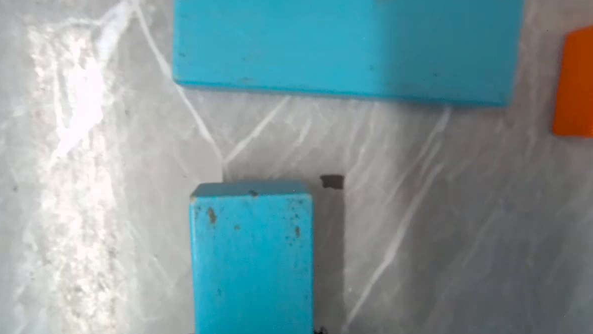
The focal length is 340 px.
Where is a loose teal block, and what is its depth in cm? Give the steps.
Pixel: (347, 30)
Edges: (174, 19), (518, 47)
Apparent span = sqrt((518 - 174)**2 + (47 - 19)**2) = 345 px
Physical span ~ 8.8 cm
Distance from the camera = focal length * physical span / apparent span = 340 * 8.8 / 345 = 8.7 cm
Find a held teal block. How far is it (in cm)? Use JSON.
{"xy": [252, 264], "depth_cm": 8.0}
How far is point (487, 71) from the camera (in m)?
0.087
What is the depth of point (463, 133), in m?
0.103
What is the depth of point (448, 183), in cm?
10.5
